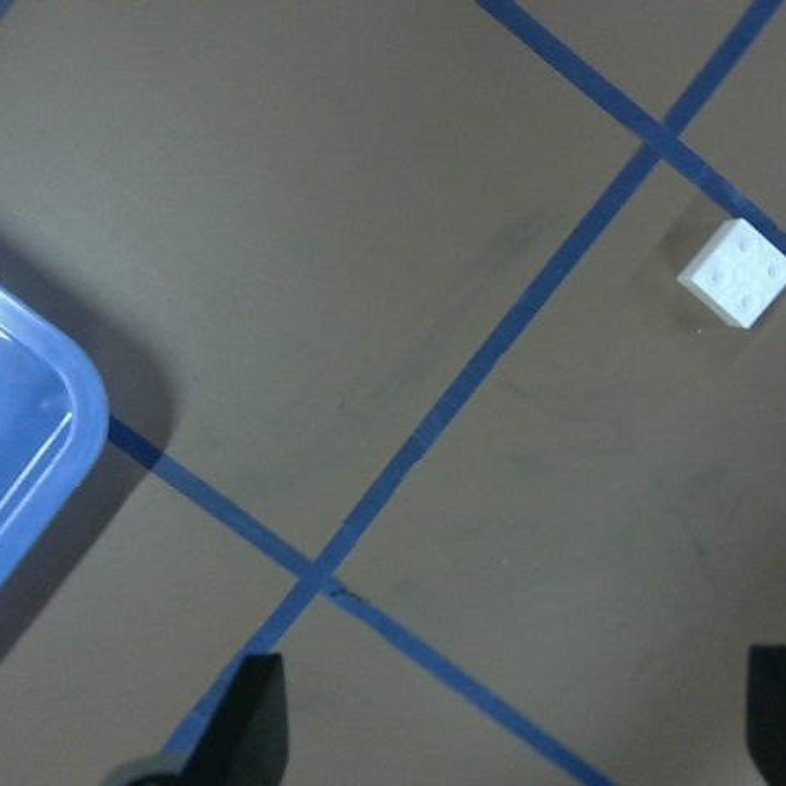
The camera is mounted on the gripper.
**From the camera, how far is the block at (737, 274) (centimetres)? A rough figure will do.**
Estimated at 31cm.

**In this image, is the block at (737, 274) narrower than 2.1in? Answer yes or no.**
Yes.

